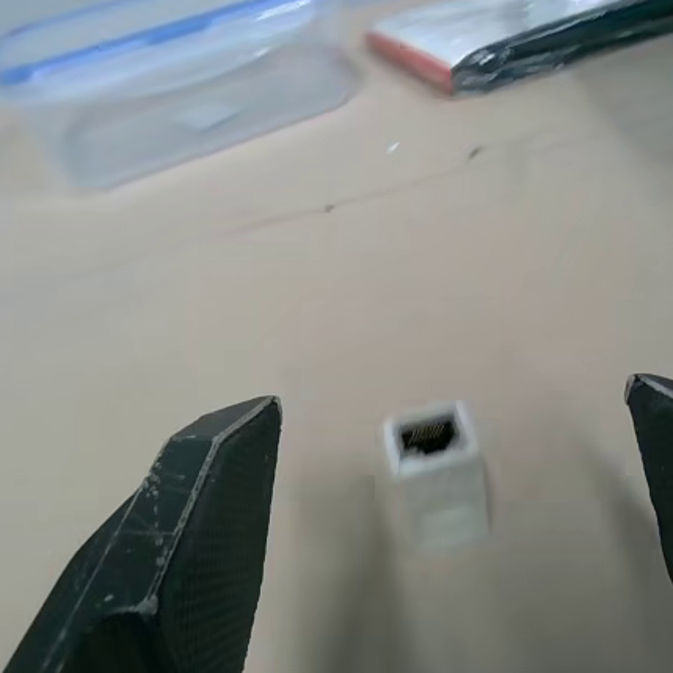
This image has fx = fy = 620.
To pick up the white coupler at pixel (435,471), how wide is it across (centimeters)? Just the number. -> 1.8
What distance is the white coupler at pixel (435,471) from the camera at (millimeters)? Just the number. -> 121
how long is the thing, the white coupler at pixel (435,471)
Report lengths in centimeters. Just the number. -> 3.0
